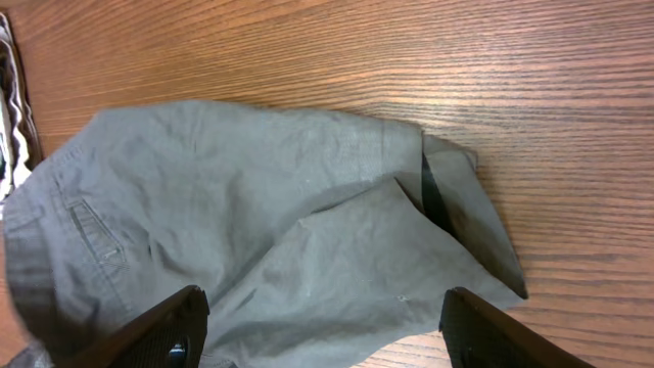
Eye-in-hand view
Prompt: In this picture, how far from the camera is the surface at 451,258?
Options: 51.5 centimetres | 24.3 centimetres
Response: 24.3 centimetres

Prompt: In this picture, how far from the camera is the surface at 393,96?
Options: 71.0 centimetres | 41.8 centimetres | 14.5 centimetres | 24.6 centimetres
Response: 24.6 centimetres

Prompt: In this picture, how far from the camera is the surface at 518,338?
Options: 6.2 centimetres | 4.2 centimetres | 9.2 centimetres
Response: 6.2 centimetres

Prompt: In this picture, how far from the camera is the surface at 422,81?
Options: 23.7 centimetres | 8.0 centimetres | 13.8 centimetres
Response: 23.7 centimetres

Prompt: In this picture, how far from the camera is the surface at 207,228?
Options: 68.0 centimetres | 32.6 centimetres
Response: 32.6 centimetres

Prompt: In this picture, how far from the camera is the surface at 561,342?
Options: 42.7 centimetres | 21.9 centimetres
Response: 21.9 centimetres

